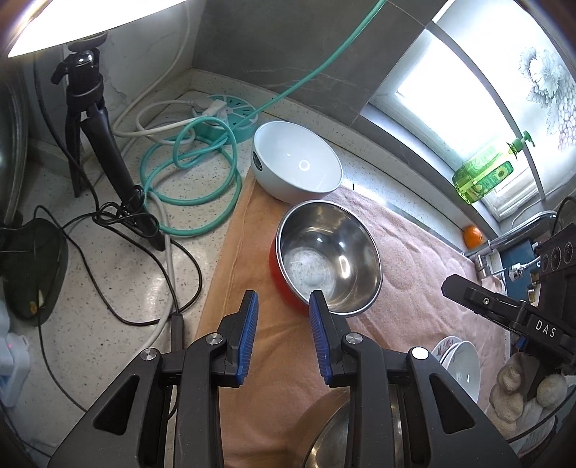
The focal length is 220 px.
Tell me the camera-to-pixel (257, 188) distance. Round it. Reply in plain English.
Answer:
Looks like 10 in.
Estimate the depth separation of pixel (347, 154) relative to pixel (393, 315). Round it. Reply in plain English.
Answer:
About 7 in further away.
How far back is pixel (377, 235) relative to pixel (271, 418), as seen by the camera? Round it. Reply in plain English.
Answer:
The gap is 6 in.
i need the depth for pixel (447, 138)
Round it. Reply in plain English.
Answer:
Its depth is about 18 in.
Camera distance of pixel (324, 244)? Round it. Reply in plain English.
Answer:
It's roughly 9 in from the lens.
